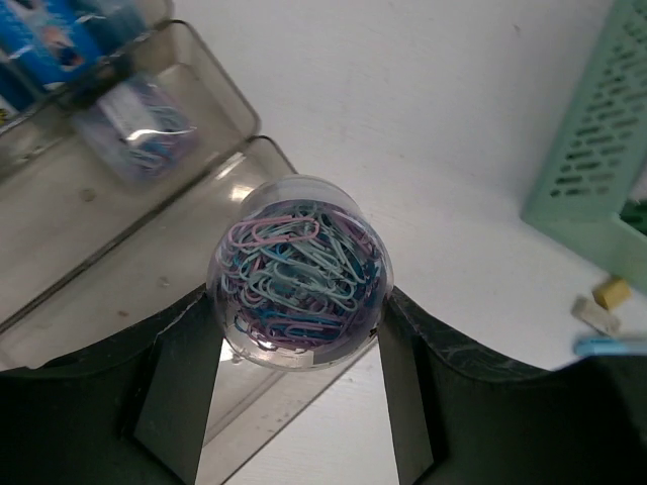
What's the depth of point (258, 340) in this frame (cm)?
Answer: 13.2
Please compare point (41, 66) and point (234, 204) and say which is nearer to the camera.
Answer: point (41, 66)
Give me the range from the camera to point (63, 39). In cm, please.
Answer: 20.7
